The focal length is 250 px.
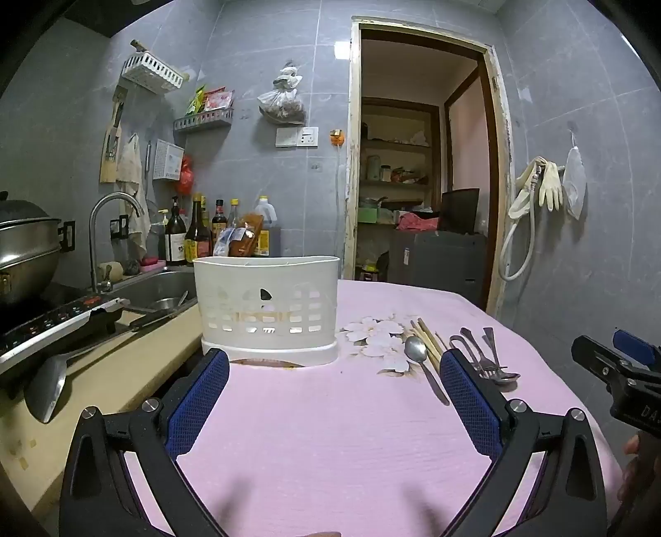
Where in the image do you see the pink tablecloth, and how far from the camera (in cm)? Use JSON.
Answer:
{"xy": [331, 434], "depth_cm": 19.3}

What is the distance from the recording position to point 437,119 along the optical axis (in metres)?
1.878

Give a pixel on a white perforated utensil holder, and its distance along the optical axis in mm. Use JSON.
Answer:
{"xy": [267, 308], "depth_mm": 284}

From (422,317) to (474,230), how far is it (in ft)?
3.885

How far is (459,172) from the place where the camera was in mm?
1711

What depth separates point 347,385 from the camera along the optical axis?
0.265 metres

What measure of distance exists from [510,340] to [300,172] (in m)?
0.902

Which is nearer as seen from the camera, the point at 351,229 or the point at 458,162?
the point at 351,229

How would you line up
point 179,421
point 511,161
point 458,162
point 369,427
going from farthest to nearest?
point 458,162 > point 511,161 > point 369,427 > point 179,421

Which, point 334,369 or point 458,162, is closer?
point 334,369

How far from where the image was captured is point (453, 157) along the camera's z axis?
70.27 inches

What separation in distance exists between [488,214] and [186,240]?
1.552 metres

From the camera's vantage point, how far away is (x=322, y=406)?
0.757ft

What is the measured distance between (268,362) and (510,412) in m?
0.280

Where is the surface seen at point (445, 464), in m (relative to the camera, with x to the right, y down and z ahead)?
(0.093, 0.151, 0.150)

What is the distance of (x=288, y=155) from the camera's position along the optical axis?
0.923m

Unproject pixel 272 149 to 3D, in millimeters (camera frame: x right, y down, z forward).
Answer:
(-244, -525, 919)

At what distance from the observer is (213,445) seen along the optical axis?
16.2 cm

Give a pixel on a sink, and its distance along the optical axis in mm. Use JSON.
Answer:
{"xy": [161, 289], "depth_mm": 742}

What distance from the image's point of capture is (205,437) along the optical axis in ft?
0.552
